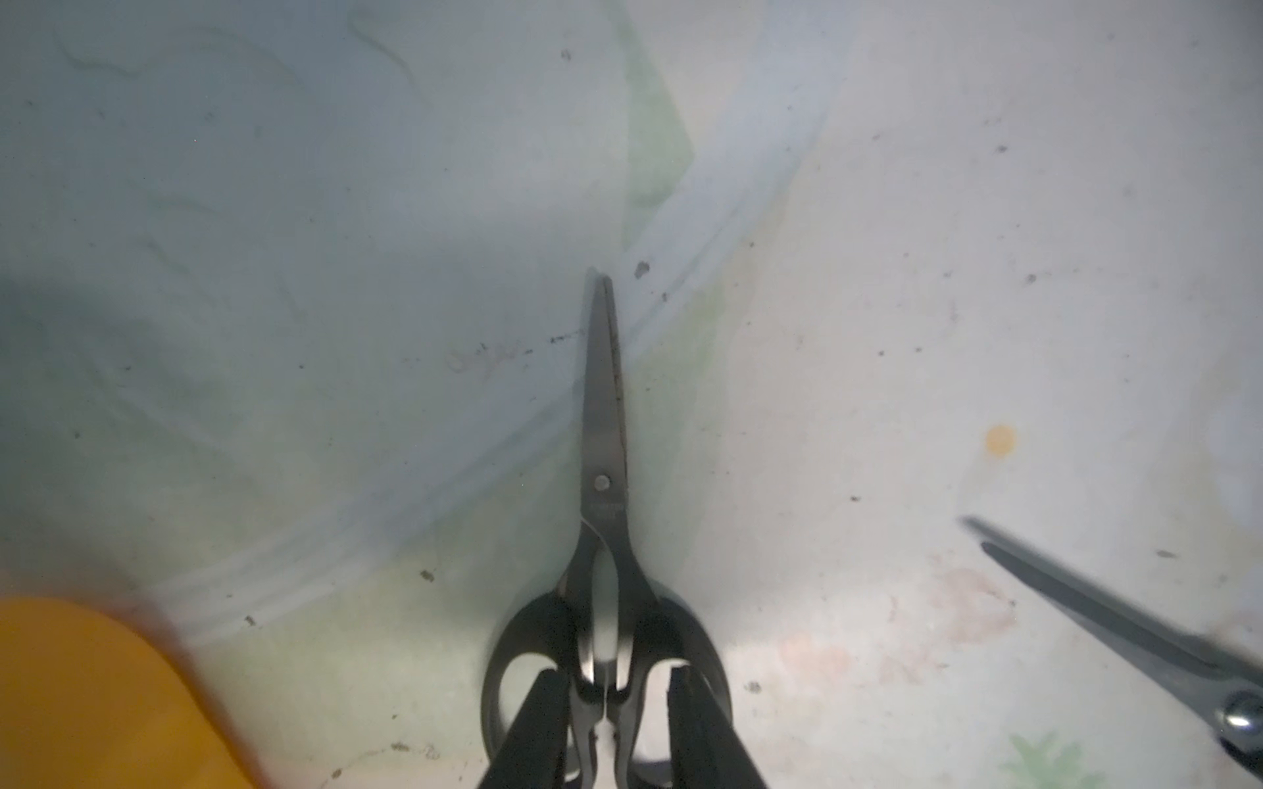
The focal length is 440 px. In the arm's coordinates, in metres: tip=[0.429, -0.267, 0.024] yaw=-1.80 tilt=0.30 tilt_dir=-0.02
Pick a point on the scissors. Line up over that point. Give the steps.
Scissors: pixel (550, 628)
Going straight down, the gripper lands at: (621, 652)
Error right in the picture ≈ -0.016 m
Error up in the picture ≈ 0.007 m
Picture right, in the arm's axes = (cos(yaw), sin(yaw)) = (cos(-1.80), sin(-1.80)) = (-0.227, -0.974)
Picture up, in the arm's axes = (-sin(yaw), cos(yaw)) = (0.974, -0.227)
Move = error right * picture right + error up * picture up = -0.016 * (-0.227, -0.974) + 0.007 * (0.974, -0.227) = (0.010, 0.014) m
Target = tip + move = (0.429, -0.267) + (0.010, 0.014) = (0.439, -0.253) m
Length of the move = sqrt(0.010^2 + 0.014^2) = 0.017 m
Already lined up (within 0.02 m)? 0.017 < 0.02, so yes
